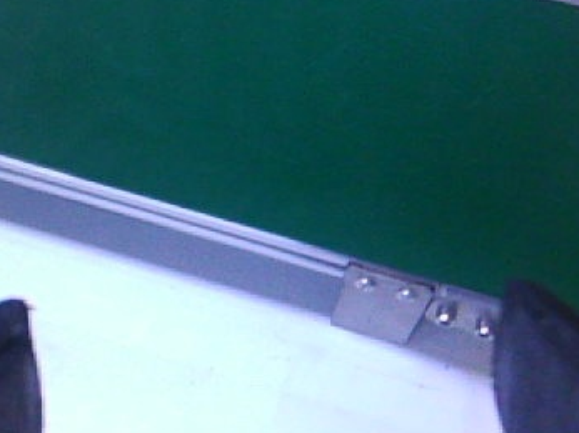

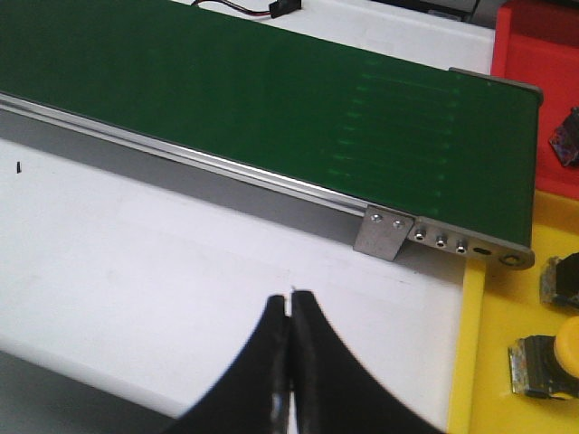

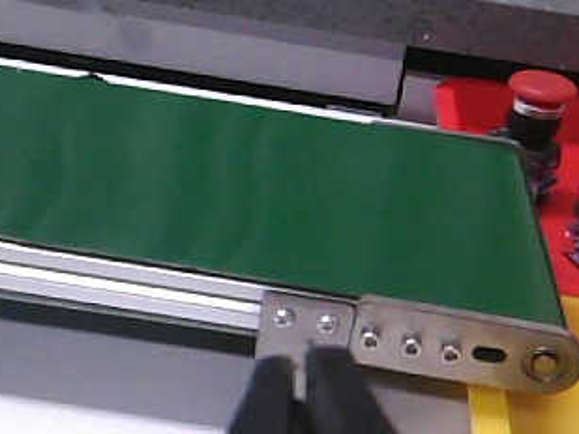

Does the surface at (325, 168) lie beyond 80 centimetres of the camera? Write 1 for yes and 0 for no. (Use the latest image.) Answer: 0
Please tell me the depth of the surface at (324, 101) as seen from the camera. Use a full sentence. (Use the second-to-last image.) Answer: Relative to the camera, the surface at (324, 101) sits at a depth of 35.5 centimetres.
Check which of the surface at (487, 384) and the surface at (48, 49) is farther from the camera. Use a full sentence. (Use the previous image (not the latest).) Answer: Of the surface at (487, 384) and the surface at (48, 49), the camera is farther from the surface at (48, 49).
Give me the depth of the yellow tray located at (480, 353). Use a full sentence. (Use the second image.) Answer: The camera's distance to the yellow tray located at (480, 353) comes out to 32.6 centimetres.
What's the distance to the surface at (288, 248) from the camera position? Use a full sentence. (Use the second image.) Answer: The estimated depth of the surface at (288, 248) from the camera is 36.6 centimetres.
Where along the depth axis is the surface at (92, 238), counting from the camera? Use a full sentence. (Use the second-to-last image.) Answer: The camera is separated from the surface at (92, 238) by 36.5 centimetres.
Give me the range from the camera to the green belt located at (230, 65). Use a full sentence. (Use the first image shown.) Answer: The green belt located at (230, 65) is at a depth of 34.3 centimetres.
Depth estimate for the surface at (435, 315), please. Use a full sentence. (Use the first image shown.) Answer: In camera coordinates, the surface at (435, 315) has a depth of 31.5 centimetres.
